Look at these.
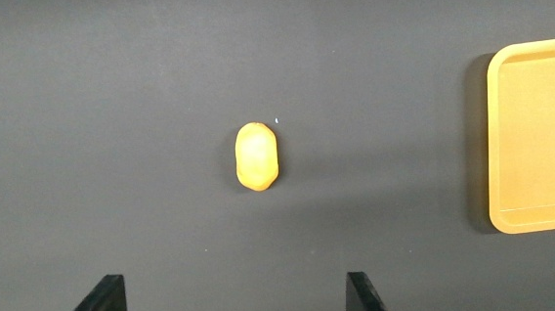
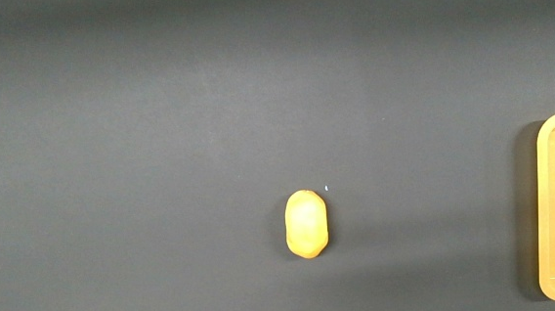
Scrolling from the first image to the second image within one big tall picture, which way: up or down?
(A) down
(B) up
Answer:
B
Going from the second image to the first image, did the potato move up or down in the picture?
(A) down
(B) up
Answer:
B
